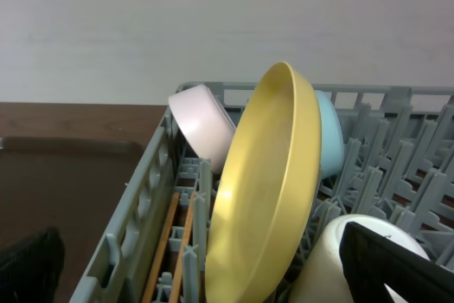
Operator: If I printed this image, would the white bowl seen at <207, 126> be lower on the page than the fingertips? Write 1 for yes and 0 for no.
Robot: 0
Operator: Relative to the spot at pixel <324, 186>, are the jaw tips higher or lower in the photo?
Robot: lower
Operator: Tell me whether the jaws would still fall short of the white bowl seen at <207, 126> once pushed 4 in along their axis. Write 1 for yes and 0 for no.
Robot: 1
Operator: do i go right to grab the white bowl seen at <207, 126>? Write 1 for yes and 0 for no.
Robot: 1
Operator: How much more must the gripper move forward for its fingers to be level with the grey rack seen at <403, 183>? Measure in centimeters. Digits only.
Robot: 22.5
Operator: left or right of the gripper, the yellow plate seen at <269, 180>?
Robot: right
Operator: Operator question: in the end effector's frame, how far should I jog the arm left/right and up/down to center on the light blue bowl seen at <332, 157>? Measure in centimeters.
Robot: right by 14.1, then down by 6.1
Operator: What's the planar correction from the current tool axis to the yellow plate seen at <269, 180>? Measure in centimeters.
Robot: right by 6.2, then down by 5.7
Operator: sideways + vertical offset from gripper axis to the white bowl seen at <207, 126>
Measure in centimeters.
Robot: right by 1.2, then down by 3.9
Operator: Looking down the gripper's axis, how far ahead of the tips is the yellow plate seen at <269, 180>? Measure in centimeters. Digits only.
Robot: 13.7
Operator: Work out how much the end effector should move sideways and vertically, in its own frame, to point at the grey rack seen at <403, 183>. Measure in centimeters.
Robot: right by 25.6, then down by 11.4
